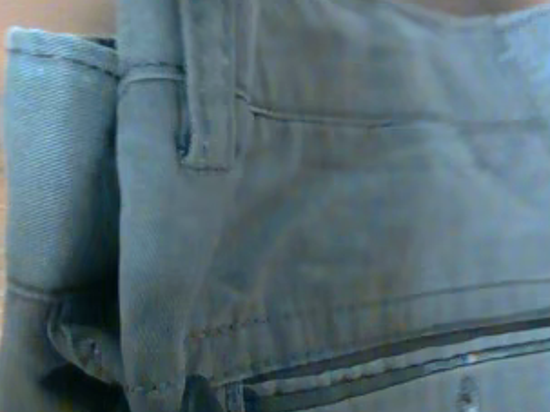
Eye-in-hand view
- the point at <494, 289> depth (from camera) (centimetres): 26.9
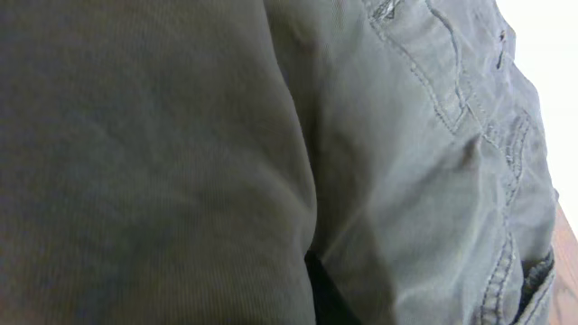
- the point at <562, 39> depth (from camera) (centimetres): 20.9
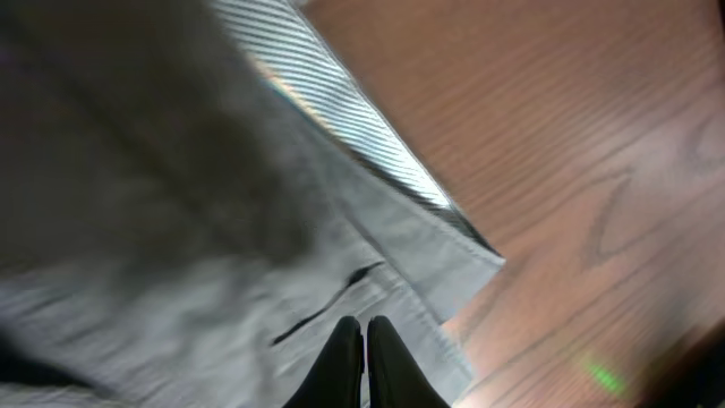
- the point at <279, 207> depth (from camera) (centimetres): 15.2
